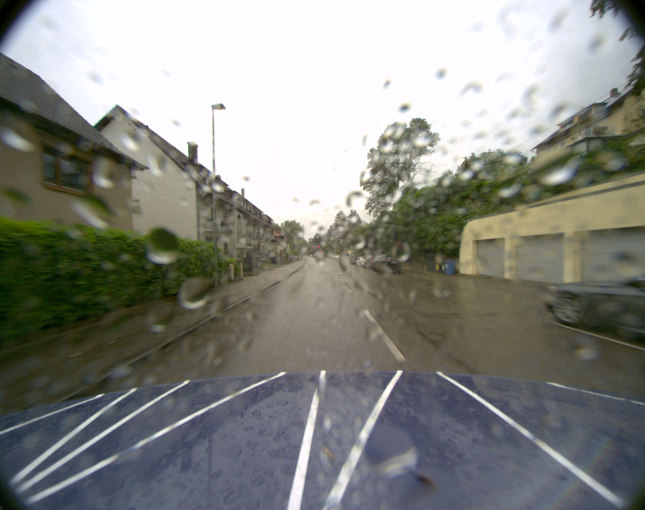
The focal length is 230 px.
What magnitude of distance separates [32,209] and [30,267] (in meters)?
6.29

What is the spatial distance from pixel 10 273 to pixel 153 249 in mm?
3268

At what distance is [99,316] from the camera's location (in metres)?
5.22

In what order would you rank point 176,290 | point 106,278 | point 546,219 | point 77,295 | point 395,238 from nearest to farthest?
1. point 77,295
2. point 106,278
3. point 176,290
4. point 546,219
5. point 395,238

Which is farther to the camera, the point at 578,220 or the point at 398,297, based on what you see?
the point at 578,220

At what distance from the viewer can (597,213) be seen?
841cm

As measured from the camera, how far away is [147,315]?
6432 millimetres

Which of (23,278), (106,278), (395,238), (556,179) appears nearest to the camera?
(23,278)

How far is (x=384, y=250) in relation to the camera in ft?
110

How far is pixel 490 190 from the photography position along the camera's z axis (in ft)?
58.2

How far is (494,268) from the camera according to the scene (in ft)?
45.0

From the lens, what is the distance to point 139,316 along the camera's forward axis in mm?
6318

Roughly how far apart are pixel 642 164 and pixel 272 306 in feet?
68.5

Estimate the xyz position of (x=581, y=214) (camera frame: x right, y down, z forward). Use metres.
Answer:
(10.15, -1.68, 8.93)

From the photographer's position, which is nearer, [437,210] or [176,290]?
[176,290]

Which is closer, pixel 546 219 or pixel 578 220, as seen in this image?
pixel 578 220

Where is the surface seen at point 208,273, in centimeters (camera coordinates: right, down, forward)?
(-497, 67, 973)

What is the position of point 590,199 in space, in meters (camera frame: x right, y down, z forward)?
(10.16, -2.21, 8.63)

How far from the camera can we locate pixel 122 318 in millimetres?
5959

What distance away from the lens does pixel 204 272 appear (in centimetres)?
966

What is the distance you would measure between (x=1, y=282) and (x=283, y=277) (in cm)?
1417

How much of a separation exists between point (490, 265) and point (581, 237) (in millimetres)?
5018

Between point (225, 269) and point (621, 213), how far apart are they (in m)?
16.9
